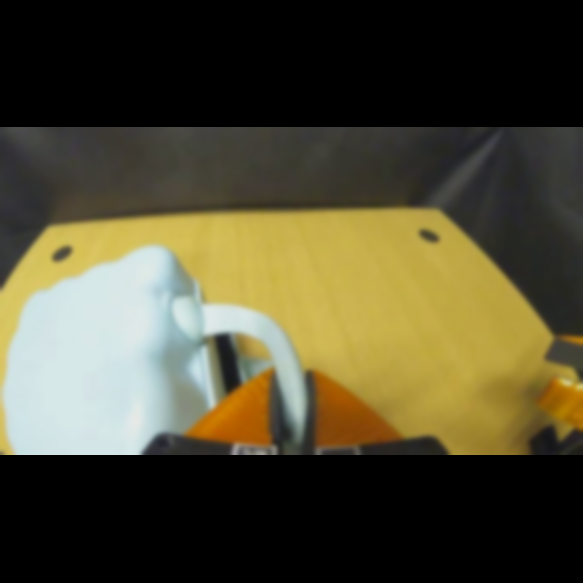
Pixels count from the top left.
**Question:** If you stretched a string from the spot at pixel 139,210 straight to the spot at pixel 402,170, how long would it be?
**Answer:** 655 mm.

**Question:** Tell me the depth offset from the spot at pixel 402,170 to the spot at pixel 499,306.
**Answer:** -140 mm.

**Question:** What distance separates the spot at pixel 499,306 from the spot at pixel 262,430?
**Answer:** 559 mm.

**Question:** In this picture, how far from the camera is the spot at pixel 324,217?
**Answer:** 605 mm.

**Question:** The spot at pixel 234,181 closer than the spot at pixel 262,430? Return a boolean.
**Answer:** False

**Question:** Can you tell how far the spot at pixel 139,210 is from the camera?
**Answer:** 533 mm.

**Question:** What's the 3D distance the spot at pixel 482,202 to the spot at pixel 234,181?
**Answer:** 826 mm.

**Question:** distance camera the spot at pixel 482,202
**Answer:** 726 mm.

